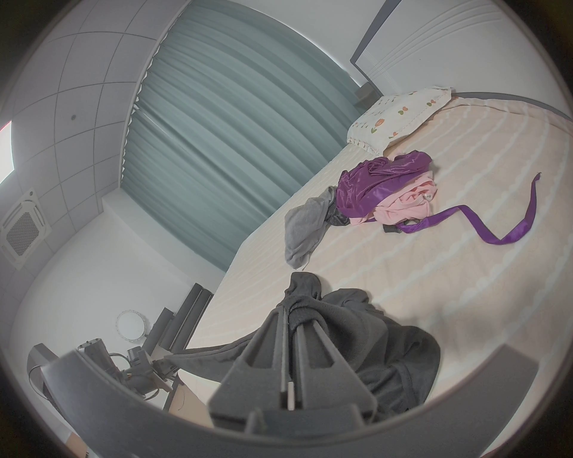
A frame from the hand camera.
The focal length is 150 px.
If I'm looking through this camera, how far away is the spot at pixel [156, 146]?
153.5 cm
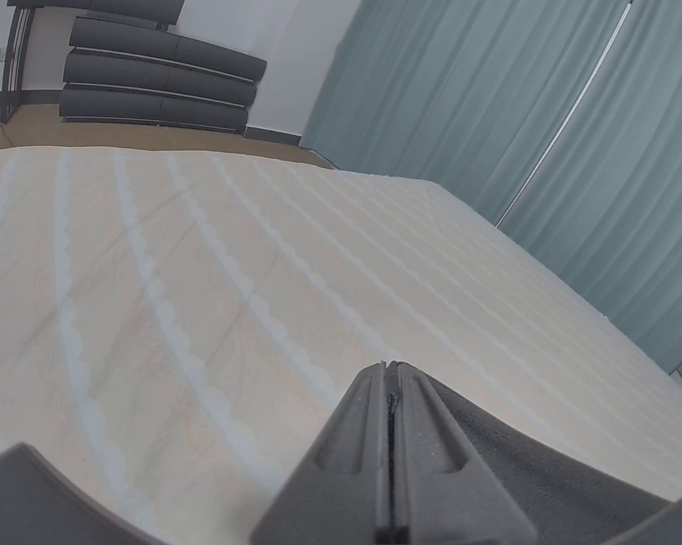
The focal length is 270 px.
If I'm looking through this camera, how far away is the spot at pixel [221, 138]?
154.3 cm
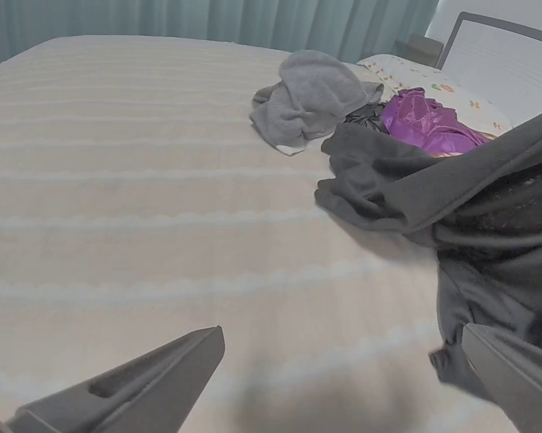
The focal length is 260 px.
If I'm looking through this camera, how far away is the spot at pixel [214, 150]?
35.8 cm
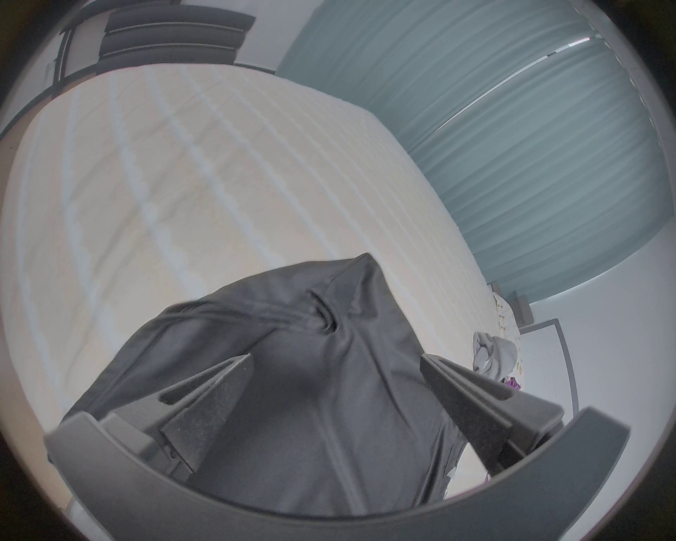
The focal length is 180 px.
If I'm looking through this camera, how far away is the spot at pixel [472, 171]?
102.2 cm
